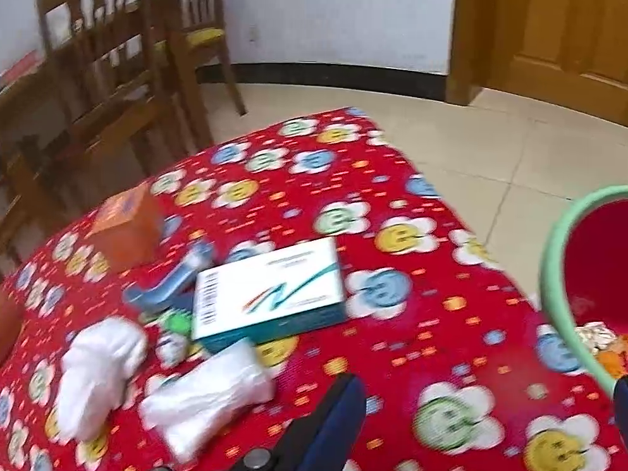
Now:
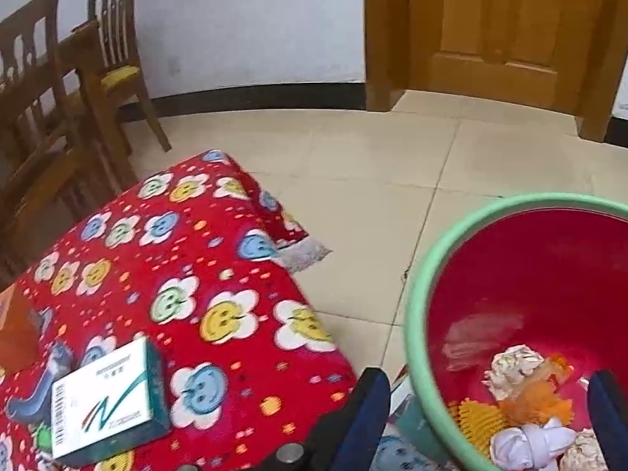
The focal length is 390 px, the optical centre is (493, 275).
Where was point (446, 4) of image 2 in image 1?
[531, 10]
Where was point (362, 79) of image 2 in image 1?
[445, 72]
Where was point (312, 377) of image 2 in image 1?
[489, 286]
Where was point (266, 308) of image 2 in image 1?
[444, 232]
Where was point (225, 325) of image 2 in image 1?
[404, 241]
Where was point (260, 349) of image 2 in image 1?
[441, 261]
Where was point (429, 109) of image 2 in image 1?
[507, 108]
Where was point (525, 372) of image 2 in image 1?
[600, 346]
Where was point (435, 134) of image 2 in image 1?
[510, 133]
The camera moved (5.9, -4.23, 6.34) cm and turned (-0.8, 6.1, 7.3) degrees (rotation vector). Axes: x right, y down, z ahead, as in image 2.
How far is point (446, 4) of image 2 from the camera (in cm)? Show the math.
Same point in image 1: (531, 10)
Lens distortion: too large to triangulate
Estimated depth ≈ 128.9 cm
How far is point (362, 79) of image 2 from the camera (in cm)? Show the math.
Same point in image 1: (445, 72)
Lens distortion: too large to triangulate
Estimated depth ≈ 136.5 cm
